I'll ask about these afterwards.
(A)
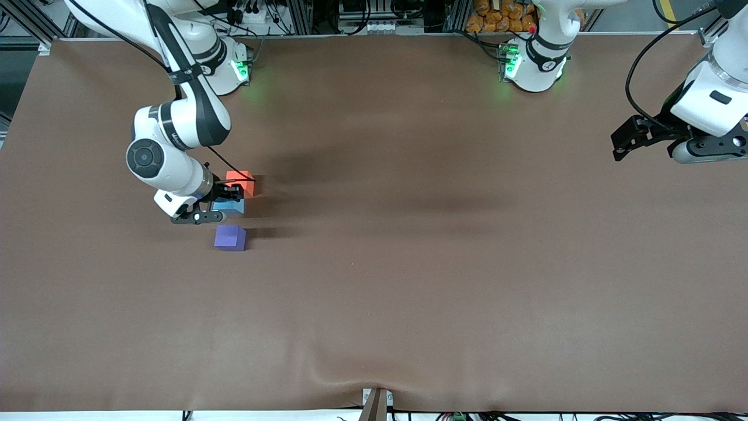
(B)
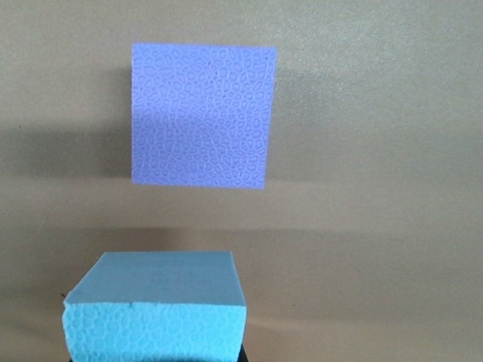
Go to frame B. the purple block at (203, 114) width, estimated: 2 inches
